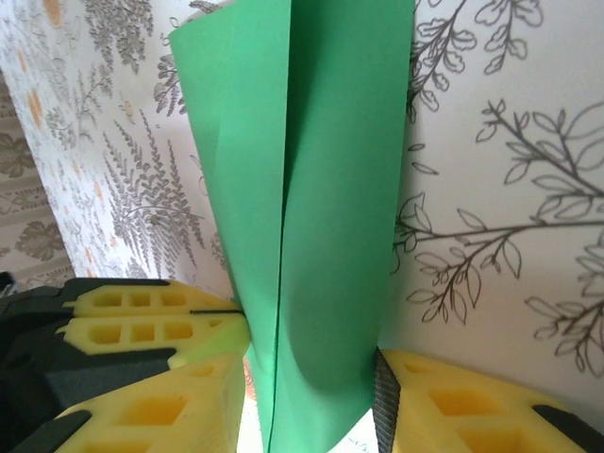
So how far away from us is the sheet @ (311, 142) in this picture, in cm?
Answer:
7.7 centimetres
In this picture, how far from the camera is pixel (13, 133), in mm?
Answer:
566 millimetres
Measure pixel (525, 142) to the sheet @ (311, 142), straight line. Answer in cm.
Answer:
3.9 centimetres
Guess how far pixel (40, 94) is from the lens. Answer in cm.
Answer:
34.0 centimetres
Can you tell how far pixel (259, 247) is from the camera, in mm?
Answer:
107 millimetres
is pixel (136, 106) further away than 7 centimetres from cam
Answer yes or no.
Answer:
yes
